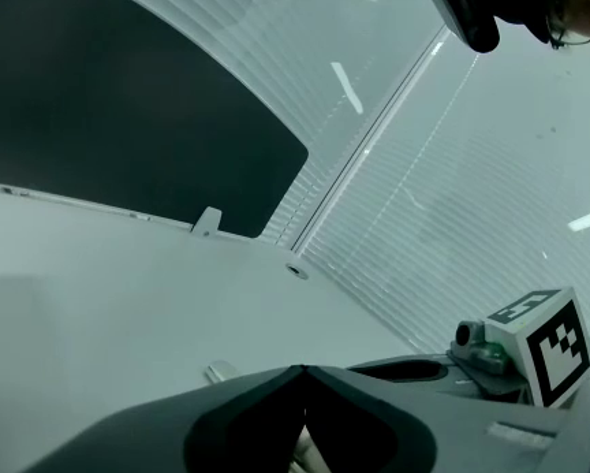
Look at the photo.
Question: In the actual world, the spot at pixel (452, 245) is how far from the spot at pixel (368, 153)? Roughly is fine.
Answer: I get 379 mm.

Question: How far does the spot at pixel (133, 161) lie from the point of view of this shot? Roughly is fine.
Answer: I'd estimate 228 mm.

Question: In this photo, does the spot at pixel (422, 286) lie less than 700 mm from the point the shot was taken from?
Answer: yep

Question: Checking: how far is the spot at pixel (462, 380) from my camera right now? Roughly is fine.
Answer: The spot at pixel (462, 380) sits about 93 mm away.

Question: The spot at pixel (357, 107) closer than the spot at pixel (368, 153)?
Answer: yep

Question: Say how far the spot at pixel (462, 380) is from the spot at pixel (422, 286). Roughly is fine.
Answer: Around 465 mm.

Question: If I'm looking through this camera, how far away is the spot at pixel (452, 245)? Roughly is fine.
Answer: Maybe 469 mm.

